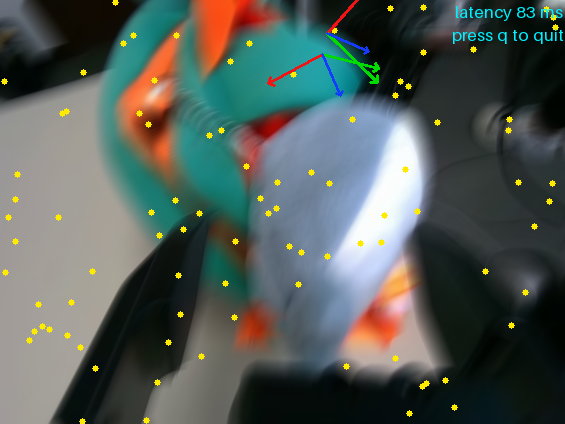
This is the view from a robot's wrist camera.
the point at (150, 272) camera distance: 3.4in.
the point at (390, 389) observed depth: 2.4in.
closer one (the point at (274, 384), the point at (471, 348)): The point at (274, 384).
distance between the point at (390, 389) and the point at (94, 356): 2.2in.
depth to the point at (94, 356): 2.6in.
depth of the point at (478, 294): 3.3in.
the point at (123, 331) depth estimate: 2.8in.
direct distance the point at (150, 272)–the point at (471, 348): 3.2in.
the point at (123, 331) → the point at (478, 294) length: 3.2in.
